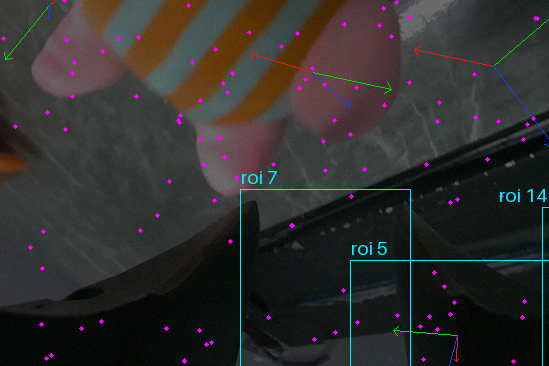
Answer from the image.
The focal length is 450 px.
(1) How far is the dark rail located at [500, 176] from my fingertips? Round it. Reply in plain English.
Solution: Around 11 cm to the dark rail located at [500, 176].
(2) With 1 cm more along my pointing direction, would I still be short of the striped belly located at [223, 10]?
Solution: Yep.
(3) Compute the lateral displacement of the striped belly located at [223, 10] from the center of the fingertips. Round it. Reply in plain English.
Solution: About 3 cm left, I think.
